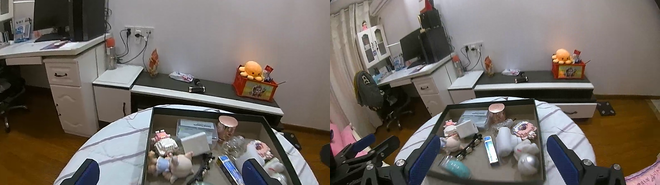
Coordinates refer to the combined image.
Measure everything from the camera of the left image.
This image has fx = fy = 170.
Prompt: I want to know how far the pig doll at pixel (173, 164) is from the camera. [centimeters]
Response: About 28.0 centimeters from the camera.

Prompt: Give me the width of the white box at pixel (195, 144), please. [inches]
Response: I'd put it at 1.9 inches.

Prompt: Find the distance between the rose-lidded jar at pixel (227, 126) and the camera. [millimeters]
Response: The rose-lidded jar at pixel (227, 126) sits about 356 millimeters away.

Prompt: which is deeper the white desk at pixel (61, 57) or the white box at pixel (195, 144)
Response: The white desk.

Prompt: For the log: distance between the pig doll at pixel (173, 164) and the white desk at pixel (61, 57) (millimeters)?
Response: About 1033 millimeters.

